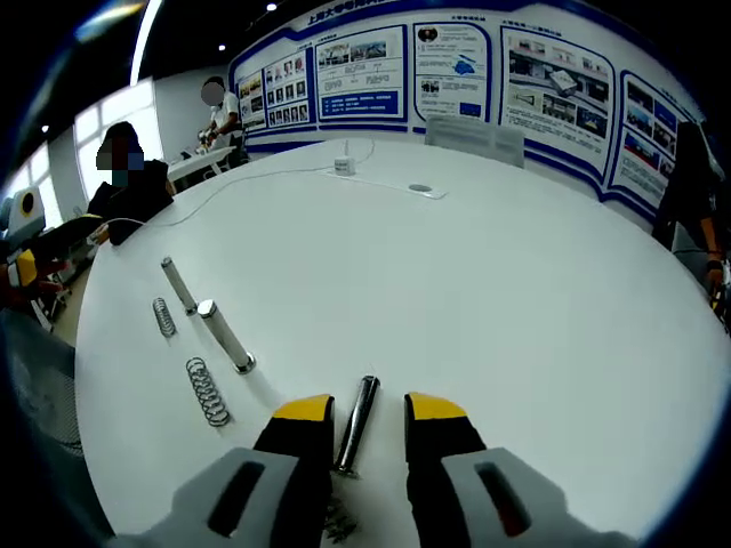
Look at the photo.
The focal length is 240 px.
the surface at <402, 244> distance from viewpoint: 254 millimetres
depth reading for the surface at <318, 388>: 134 millimetres
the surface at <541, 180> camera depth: 579 millimetres
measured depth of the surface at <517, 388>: 125 millimetres
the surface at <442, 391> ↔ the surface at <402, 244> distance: 163 millimetres
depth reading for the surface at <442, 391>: 131 millimetres
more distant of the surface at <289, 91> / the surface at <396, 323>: the surface at <289, 91>
